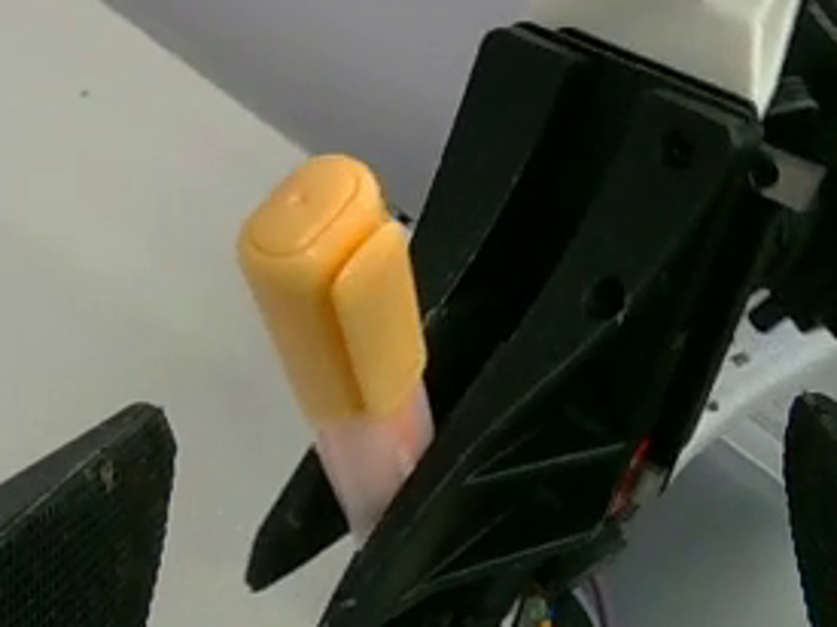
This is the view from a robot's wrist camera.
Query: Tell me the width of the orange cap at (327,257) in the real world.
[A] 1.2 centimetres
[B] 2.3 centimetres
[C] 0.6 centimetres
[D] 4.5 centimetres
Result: [B] 2.3 centimetres
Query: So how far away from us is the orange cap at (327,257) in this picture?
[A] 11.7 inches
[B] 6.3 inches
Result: [B] 6.3 inches
